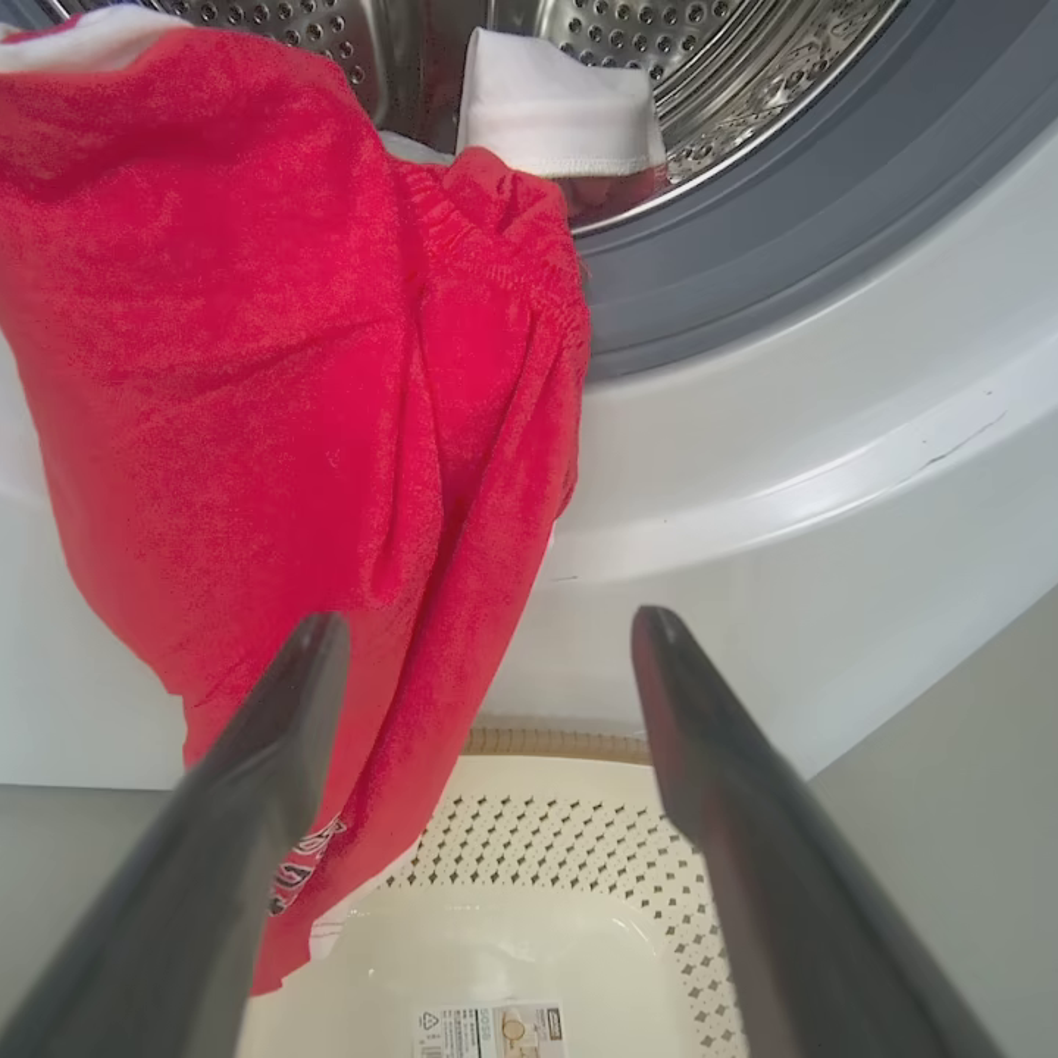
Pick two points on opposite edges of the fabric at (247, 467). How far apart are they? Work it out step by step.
Real span ≈ 14.6 cm
Opposite edges: (60, 531), (588, 351)
Apparent span = √((588 − 60)² + (531 − 351)²) = 558 px
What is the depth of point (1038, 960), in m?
0.467
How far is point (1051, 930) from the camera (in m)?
0.483
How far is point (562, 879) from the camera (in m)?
0.419
